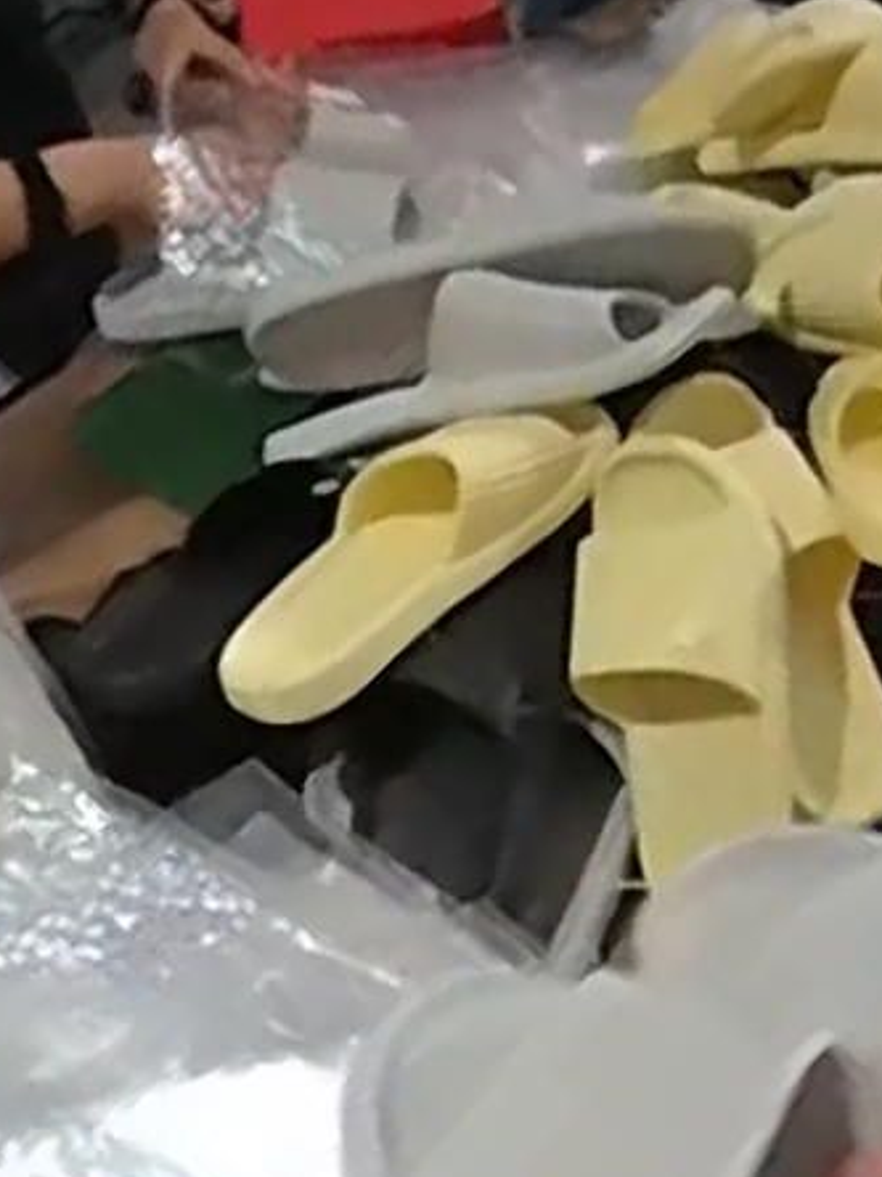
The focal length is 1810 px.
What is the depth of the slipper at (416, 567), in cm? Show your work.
Opposite edges: (234, 708), (594, 409)
True size across the view ≈ 24.2 cm
Size in the image = sqrt((594 - 234)^2 + (708 - 409)^2) = 468 px
Distance = focal length * true size / size in the image = 1810 * 24.2 / 468 = 93.6 cm
